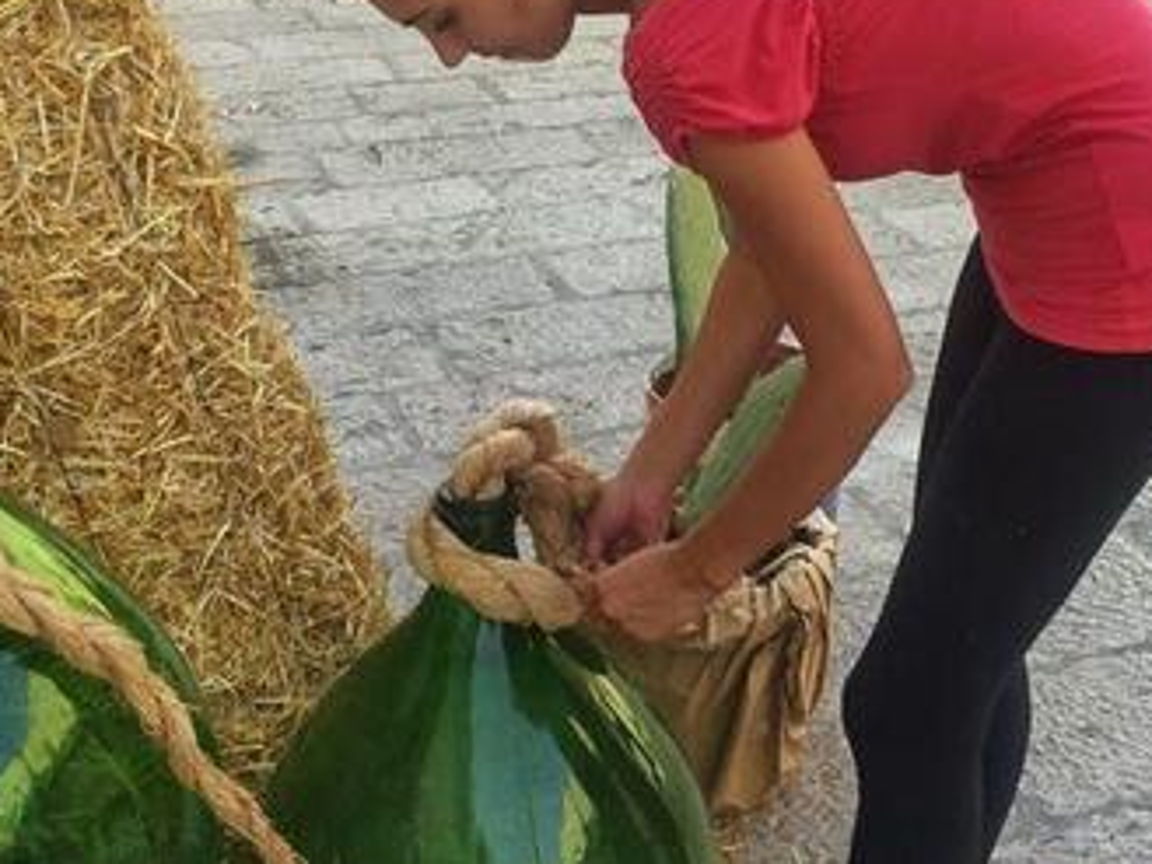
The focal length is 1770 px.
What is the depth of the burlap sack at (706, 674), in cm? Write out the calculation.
Endpoints: (602, 650), (837, 535)
True size ≈ 32.2 cm
Size in pixels = √((837 − 602)² + (650 − 535)²) = 262 px
Distance = focal length × true size / size in pixels = 1770 × 32.2 / 262 = 217.5 cm
